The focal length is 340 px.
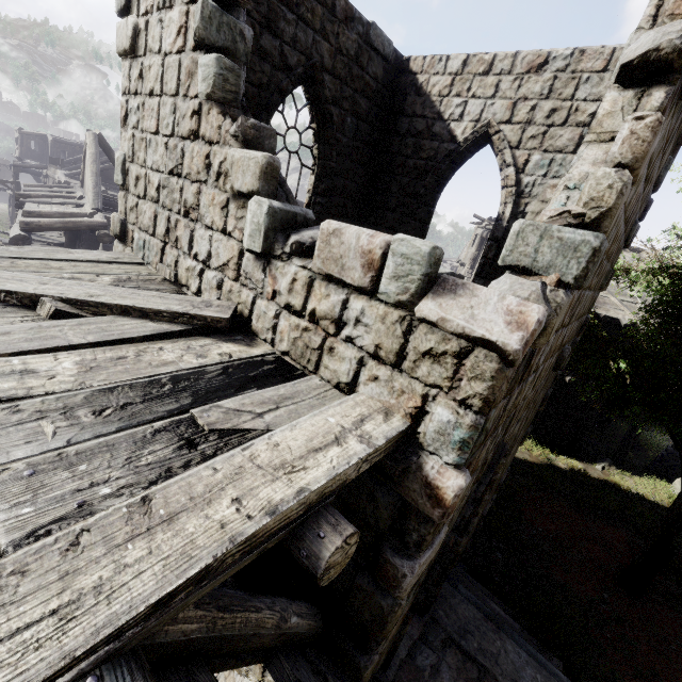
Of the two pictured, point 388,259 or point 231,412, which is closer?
point 231,412

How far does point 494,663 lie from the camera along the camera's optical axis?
18.5 ft

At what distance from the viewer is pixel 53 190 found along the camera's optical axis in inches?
712

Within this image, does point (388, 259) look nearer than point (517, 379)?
Yes

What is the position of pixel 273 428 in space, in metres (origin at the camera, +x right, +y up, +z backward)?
(-0.43, -0.56, -2.16)

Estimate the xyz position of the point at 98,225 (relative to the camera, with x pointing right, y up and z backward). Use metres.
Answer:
(-9.08, 4.33, -12.77)

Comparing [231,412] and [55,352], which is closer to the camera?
[231,412]

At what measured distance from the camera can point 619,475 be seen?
14.9 meters

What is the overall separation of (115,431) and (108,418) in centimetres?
13

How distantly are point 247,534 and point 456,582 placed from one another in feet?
25.3

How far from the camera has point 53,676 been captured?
3.05 feet

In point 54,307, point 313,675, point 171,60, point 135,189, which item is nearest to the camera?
point 313,675

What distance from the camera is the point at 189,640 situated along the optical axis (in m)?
1.41

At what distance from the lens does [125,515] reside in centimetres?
138

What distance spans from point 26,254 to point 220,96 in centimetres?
292

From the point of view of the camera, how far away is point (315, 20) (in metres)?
6.00

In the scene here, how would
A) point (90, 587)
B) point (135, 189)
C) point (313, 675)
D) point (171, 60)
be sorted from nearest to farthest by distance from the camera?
point (90, 587) < point (313, 675) < point (171, 60) < point (135, 189)

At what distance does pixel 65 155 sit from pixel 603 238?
59.3m

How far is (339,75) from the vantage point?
6.79 metres

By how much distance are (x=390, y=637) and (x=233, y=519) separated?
3124mm

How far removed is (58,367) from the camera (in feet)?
7.20

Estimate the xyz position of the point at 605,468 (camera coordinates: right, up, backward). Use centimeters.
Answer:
(1182, -568, -1522)

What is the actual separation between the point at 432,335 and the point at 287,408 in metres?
1.11
